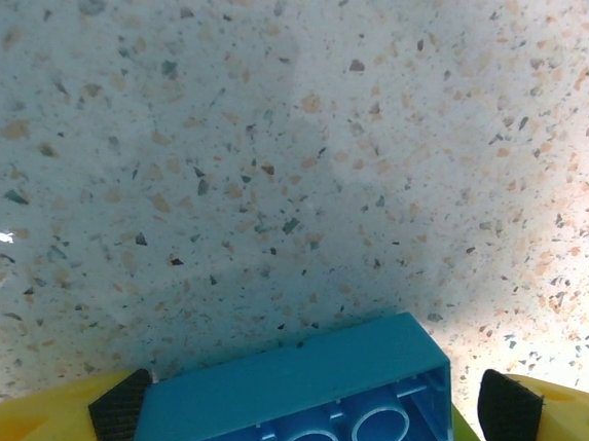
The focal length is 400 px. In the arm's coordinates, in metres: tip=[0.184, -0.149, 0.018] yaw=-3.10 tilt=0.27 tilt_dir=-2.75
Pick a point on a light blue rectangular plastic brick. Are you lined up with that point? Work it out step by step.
Light blue rectangular plastic brick: pixel (291, 401)
Going straight down, the gripper lands at: (316, 393)
Gap right in the picture ≈ -0.008 m
Gap up in the picture ≈ 0.008 m
Picture right, in the arm's axes = (cos(yaw), sin(yaw)) = (cos(-3.10), sin(-3.10)) = (-0.999, -0.042)
Picture up, in the arm's axes = (-sin(yaw), cos(yaw)) = (0.042, -0.999)
Move = gap right * picture right + gap up * picture up = -0.008 * (-0.999, -0.042) + 0.008 * (0.042, -0.999) = (0.008, -0.008) m
Goal = tip + move = (0.184, -0.149) + (0.008, -0.008) = (0.192, -0.157) m
Length of the move = sqrt(0.008^2 + (-0.008)^2) = 0.011 m
Lined up (within 0.02 m)? 0.011 < 0.02, so yes
